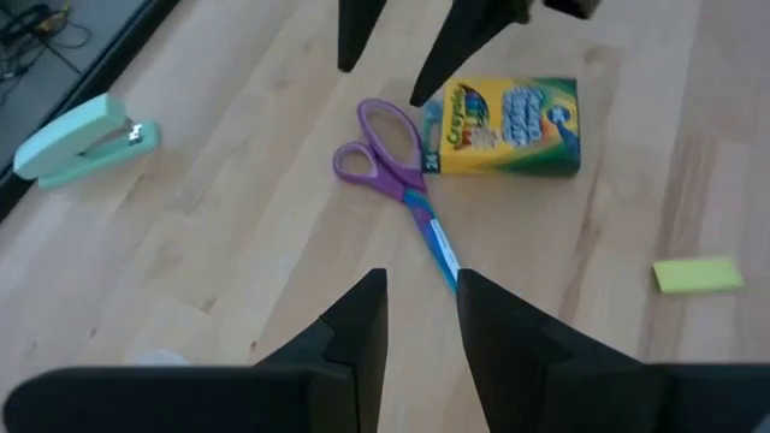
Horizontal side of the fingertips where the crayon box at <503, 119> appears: right
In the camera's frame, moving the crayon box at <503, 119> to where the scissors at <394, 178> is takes 3 inches to the left, 2 inches down and 1 inch forward.
